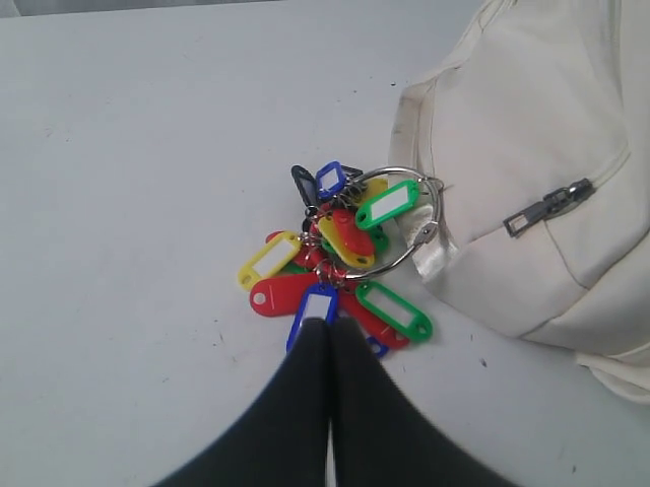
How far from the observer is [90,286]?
30.5cm

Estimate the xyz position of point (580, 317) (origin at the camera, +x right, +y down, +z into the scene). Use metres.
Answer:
(0.108, 0.040, 0.212)

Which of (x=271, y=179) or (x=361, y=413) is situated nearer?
(x=361, y=413)

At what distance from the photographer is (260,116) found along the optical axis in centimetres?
44.6

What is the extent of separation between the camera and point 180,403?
0.812 ft

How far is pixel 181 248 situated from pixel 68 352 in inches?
3.50

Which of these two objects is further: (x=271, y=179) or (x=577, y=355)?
(x=271, y=179)

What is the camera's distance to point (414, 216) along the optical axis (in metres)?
0.29

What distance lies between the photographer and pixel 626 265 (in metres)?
0.19

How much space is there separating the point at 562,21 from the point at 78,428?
0.31 m

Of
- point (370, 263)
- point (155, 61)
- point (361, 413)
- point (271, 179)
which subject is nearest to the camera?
point (361, 413)

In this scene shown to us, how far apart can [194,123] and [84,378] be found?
24.7cm

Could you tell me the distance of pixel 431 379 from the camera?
0.25 meters

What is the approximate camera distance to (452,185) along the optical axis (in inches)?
11.23

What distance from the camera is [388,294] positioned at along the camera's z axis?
0.28 meters

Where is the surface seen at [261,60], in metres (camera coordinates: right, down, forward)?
(-0.065, -0.169, 0.529)

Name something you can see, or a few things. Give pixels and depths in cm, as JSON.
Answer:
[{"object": "tags", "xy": [335, 255], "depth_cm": 29.6}]

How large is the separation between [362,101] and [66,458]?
0.35 meters
